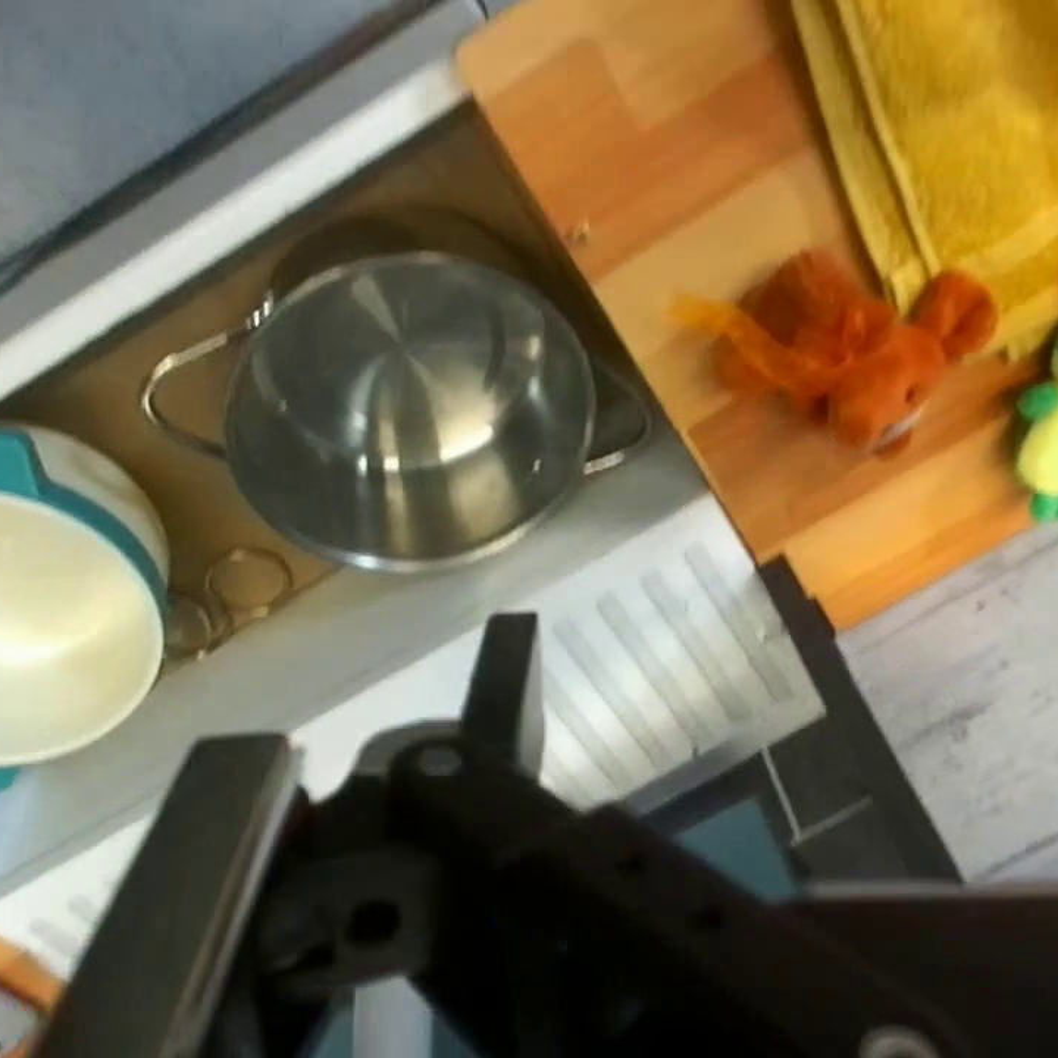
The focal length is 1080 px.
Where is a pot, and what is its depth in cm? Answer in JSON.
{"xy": [410, 413], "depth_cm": 42.8}
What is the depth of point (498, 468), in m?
0.42
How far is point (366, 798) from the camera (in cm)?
11.5
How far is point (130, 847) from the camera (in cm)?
40.9
